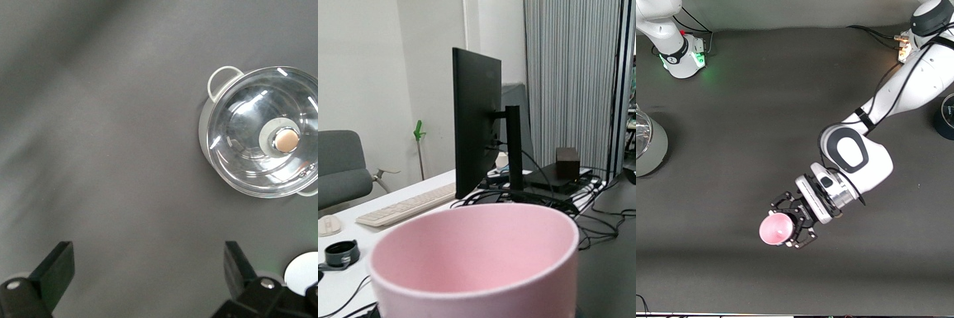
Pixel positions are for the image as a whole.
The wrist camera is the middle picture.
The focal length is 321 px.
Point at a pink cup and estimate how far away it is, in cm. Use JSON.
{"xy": [477, 298], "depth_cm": 8.0}
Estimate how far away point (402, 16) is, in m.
2.32
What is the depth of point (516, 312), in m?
0.08
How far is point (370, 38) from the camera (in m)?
2.18
